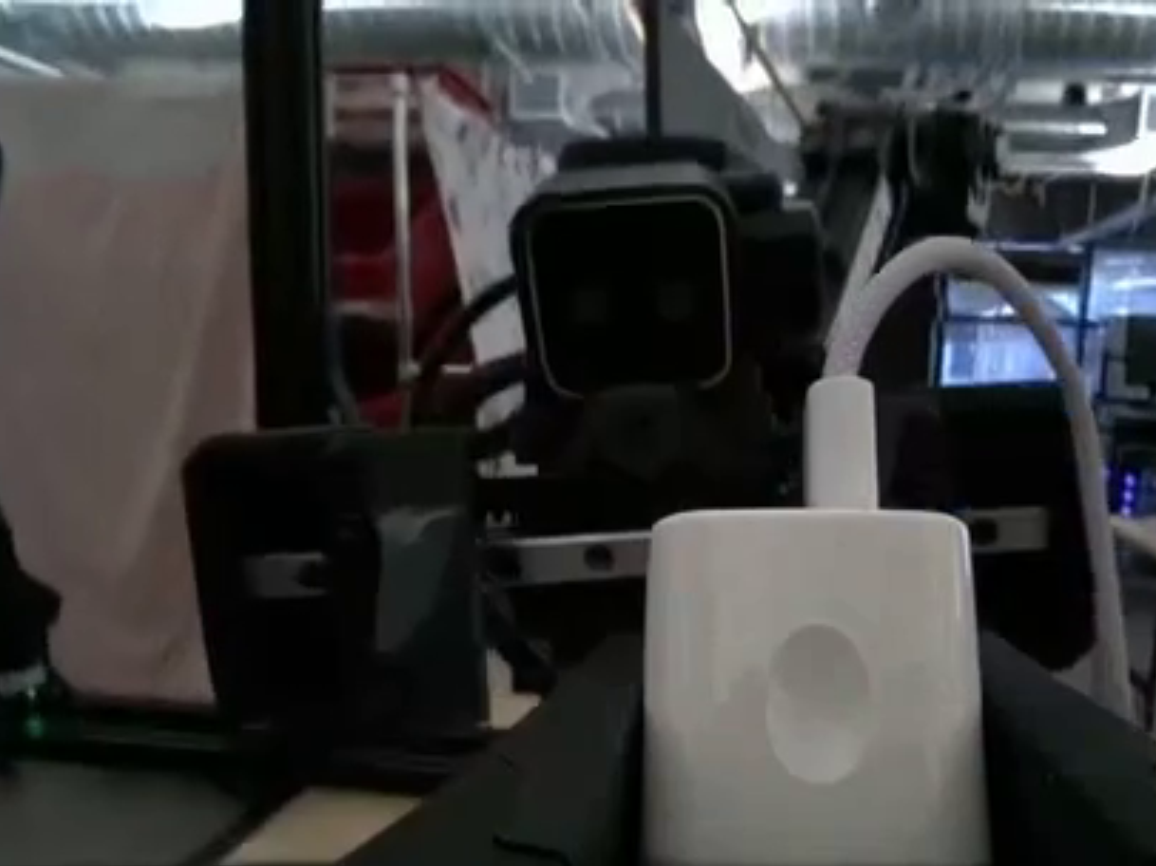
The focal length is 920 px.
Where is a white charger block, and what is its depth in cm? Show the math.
Location: (815, 801)
Endpoints: (647, 729), (980, 729)
Span in pixels = 980 - 647 = 333 px
Actual span ~ 3.0 cm
Depth = focal length * actual span / span in pixels = 920 * 3.0 / 333 = 8.3 cm
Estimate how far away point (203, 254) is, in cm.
202.0
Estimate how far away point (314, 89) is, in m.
0.536
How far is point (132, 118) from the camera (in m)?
1.989
